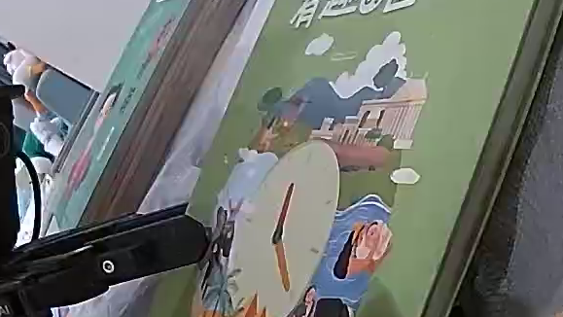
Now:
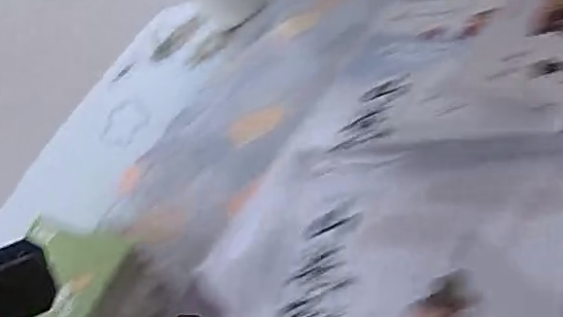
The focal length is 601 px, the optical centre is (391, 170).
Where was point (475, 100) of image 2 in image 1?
out of view
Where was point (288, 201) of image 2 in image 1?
out of view
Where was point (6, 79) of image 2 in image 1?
out of view
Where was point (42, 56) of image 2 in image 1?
out of view
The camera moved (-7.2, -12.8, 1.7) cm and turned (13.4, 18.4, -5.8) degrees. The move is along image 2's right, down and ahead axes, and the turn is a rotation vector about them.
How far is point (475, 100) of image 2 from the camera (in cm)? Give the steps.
Same point in image 1: out of view, so can't triangulate
Estimated depth ≈ 30.6 cm
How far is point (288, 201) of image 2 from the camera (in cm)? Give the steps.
Same point in image 1: out of view, so can't triangulate
Estimated depth ≈ 32.1 cm
